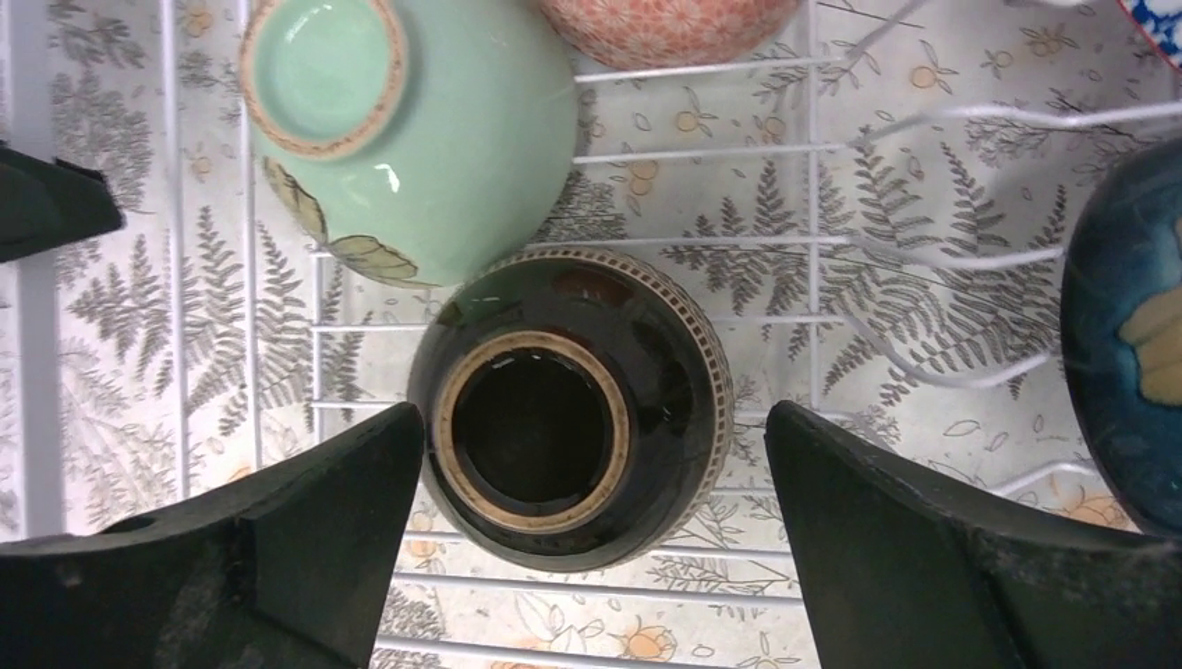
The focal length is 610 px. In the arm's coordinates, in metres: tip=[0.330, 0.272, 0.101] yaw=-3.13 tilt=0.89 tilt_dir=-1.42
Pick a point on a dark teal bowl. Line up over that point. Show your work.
Dark teal bowl: at (1126, 244)
Where the gripper would land: (598, 412)
Offset right in the picture ≈ 0.127 m
Offset up in the picture ≈ 0.041 m
Picture right, in the arm's axes = (cos(yaw), sin(yaw)) = (cos(-3.13), sin(-3.13)) = (-1.000, -0.012)
Picture up, in the arm's axes = (-sin(yaw), cos(yaw)) = (0.012, -1.000)
Move = offset right × picture right + offset up × picture up = 0.127 × (-1.000, -0.012) + 0.041 × (0.012, -1.000) = (-0.127, -0.043) m
Target = tip + move = (0.330, 0.272) + (-0.127, -0.043) = (0.203, 0.229) m
Distance to move = √((-0.127)² + (-0.043)²) = 0.134 m
Lined up before the move (within 0.02 m)? 0.134 ≥ 0.02, so no
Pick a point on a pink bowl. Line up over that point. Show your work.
Pink bowl: at (633, 34)
Where the gripper would land: (598, 412)
Offset right in the picture ≈ 0.005 m
Offset up in the picture ≈ 0.116 m
Picture right, in the arm's axes = (cos(yaw), sin(yaw)) = (cos(-3.13), sin(-3.13)) = (-1.000, -0.012)
Picture up, in the arm's axes = (-sin(yaw), cos(yaw)) = (0.012, -1.000)
Move = offset right × picture right + offset up × picture up = 0.005 × (-1.000, -0.012) + 0.116 × (0.012, -1.000) = (-0.004, -0.116) m
Target = tip + move = (0.330, 0.272) + (-0.004, -0.116) = (0.326, 0.156) m
Distance to move = √((-0.004)² + (-0.116)²) = 0.116 m
Lined up before the move (within 0.02 m)? 0.116 ≥ 0.02, so no
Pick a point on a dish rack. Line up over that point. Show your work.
Dish rack: at (31, 128)
Where the gripper would land: (598, 412)
Offset right in the picture ≈ -0.294 m
Offset up in the picture ≈ 0.123 m
Picture right, in the arm's axes = (cos(yaw), sin(yaw)) = (cos(-3.13), sin(-3.13)) = (-1.000, -0.012)
Picture up, in the arm's axes = (-sin(yaw), cos(yaw)) = (0.012, -1.000)
Move = offset right × picture right + offset up × picture up = -0.294 × (-1.000, -0.012) + 0.123 × (0.012, -1.000) = (0.295, -0.119) m
Target = tip + move = (0.330, 0.272) + (0.295, -0.119) = (0.625, 0.153) m
Distance to move = √(0.295² + (-0.119)²) = 0.318 m
Lined up before the move (within 0.02 m)? 0.318 ≥ 0.02, so no
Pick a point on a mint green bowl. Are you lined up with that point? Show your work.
Mint green bowl: at (411, 103)
Where the gripper would land: (598, 412)
Offset right in the picture ≈ -0.050 m
Offset up in the picture ≈ 0.084 m
Picture right, in the arm's axes = (cos(yaw), sin(yaw)) = (cos(-3.13), sin(-3.13)) = (-1.000, -0.012)
Picture up, in the arm's axes = (-sin(yaw), cos(yaw)) = (0.012, -1.000)
Move = offset right × picture right + offset up × picture up = -0.050 × (-1.000, -0.012) + 0.084 × (0.012, -1.000) = (0.051, -0.083) m
Target = tip + move = (0.330, 0.272) + (0.051, -0.083) = (0.381, 0.189) m
Distance to move = √(0.051² + (-0.083)²) = 0.097 m
Lined up (within 0.02 m)? 0.097 ≥ 0.02, so no
